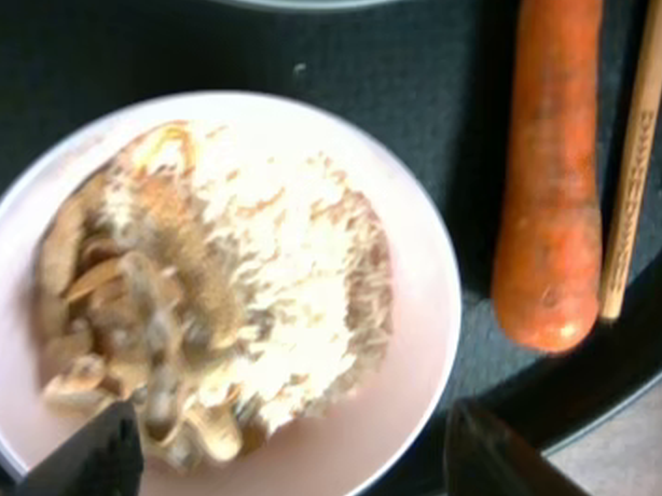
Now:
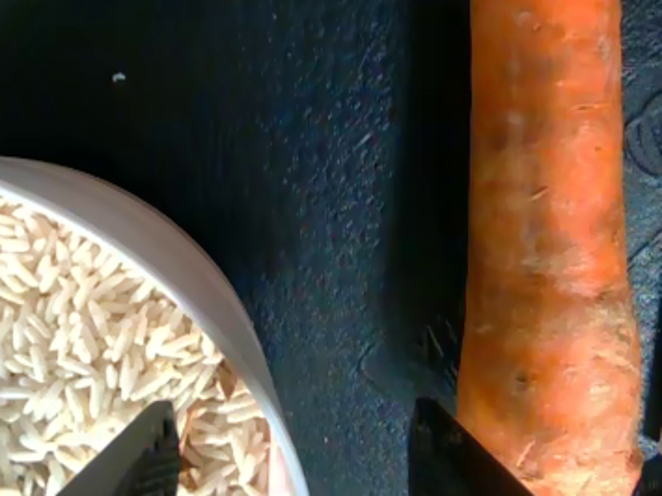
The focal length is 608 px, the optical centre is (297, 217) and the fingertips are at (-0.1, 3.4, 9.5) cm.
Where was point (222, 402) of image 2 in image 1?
[371, 273]
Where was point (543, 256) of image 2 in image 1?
[560, 178]
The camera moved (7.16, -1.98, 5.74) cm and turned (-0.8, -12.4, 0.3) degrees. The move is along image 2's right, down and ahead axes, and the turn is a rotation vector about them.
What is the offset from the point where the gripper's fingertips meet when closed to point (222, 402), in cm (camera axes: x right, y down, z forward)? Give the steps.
Match in image 1: (371, 273)
Lens distortion: small
Corrected for the turn = (371, 273) rotated by (0.8, 12.4, -0.3) degrees = (511, 266)
Disparity in x = 511 - 222 = 289 px
Pixels from centre = 511 - 297 = 214 px
Depth = (focal length * move right - pixels from centre * move ahead) / disparity = (608 * 7.16 - 214 * 5.74) / 289 = (4353.28 - 1228.36) / 289 = 3124.92 / 289 = 10.8 cm
Right of the camera = (x - centre x) * depth / focal length = (222 - 297) * 10.8 / 608 = -1.3 cm
Down from the camera = (y - centre y) * depth / focal length = (402 - 217) * 10.8 / 608 = 3.3 cm
From the fingertips = (right, down, depth) - fingertips = (-1.3, 3.3, 10.8) - (-0.1, 3.4, 9.5) = (-1.2, -0.1, 1.3) cm
Between the fingers? maybe
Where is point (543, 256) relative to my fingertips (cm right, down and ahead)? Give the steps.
Match in image 1: (560, 178)
Lens distortion: small
Corrected for the turn = (560, 178) rotated by (0.8, 12.4, -0.3) degrees = (736, 162)
Disparity in x = 736 - 543 = 193 px
Pixels from centre = 736 - 297 = 439 px
Depth = (focal length * move right - pixels from centre * move ahead) / disparity = (608 * 7.16 - 439 * 5.74) / 193 = (4353.28 - 2519.86) / 193 = 1833.42 / 193 = 9.5 cm
Right of the camera = (x - centre x) * depth / focal length = (543 - 297) * 9.5 / 608 = 3.8 cm
Down from the camera = (y - centre y) * depth / focal length = (256 - 217) * 9.5 / 608 = 0.6 cm
From the fingertips = (right, down, depth) - fingertips = (3.8, 0.6, 9.5) - (-0.1, 3.4, 9.5) = (3.9, -2.8, 0.0) cm
Between the fingers? no
